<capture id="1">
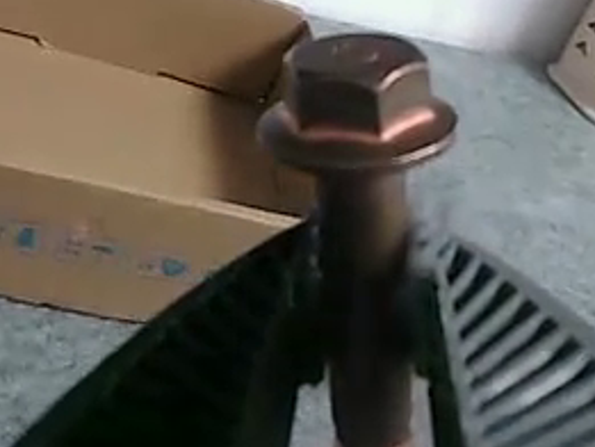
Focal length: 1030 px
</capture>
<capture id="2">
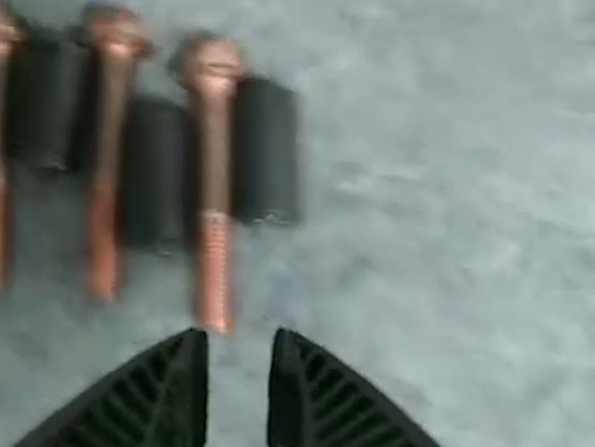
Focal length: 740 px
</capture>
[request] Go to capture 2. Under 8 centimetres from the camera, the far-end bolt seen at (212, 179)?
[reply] No
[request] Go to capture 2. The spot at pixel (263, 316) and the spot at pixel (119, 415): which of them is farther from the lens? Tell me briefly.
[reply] The spot at pixel (263, 316), I'd say.
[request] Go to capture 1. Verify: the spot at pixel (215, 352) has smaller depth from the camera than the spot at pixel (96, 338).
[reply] Yes
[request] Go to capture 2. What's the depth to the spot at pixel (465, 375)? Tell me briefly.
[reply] Around 19.3 centimetres.
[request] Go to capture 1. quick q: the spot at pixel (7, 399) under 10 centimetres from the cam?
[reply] No
